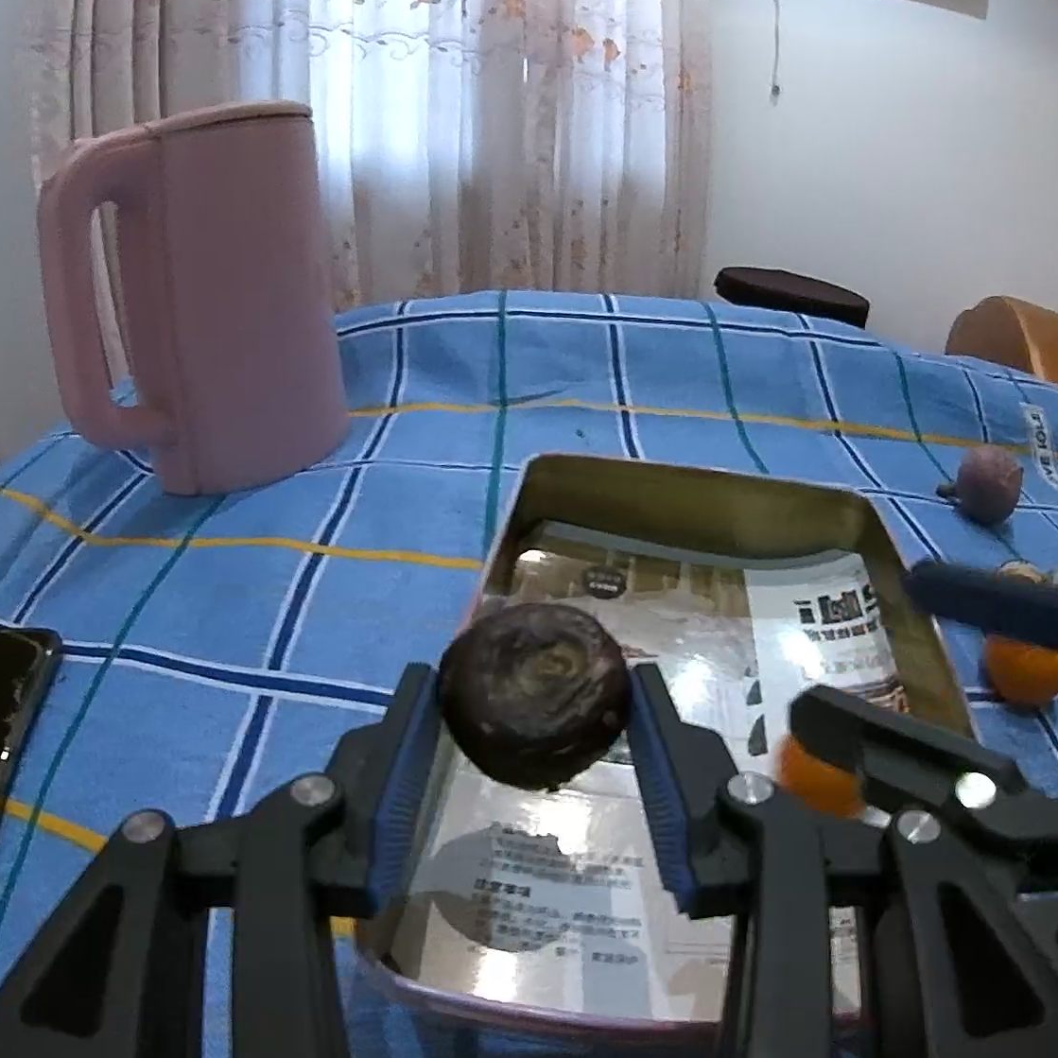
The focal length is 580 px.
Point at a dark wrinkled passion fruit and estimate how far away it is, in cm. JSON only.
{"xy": [536, 706], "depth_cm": 10.6}
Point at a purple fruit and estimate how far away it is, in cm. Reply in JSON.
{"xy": [988, 486], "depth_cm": 26.6}
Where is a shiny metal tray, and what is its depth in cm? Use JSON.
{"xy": [700, 494], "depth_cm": 23.2}
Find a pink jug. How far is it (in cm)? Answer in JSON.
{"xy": [199, 304], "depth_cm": 24.2}
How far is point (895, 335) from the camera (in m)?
2.052
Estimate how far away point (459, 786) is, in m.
0.159
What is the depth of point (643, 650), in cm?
20.7
